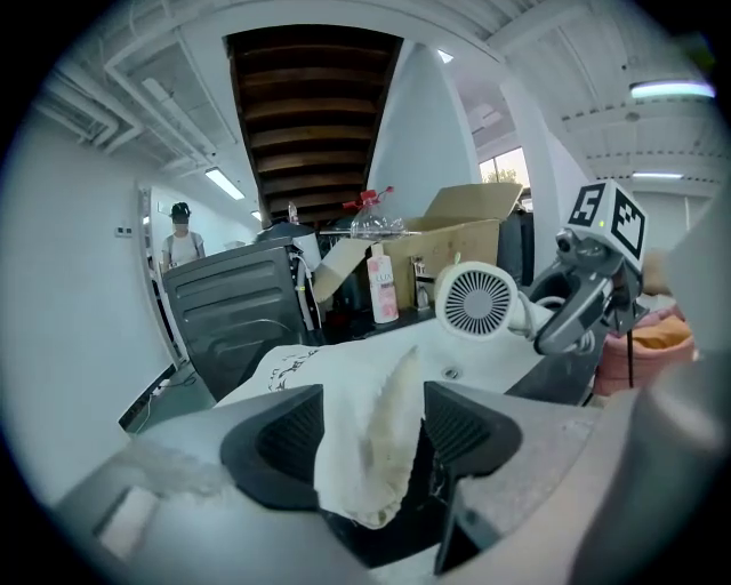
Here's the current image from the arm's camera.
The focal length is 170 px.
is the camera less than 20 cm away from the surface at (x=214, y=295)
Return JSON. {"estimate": false}
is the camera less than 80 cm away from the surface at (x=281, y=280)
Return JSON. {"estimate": true}
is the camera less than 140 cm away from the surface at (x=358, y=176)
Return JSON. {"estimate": false}
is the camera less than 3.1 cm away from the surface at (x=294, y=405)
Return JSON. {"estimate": false}
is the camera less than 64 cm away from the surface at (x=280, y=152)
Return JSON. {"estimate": false}
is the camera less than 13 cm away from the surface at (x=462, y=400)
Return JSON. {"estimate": true}
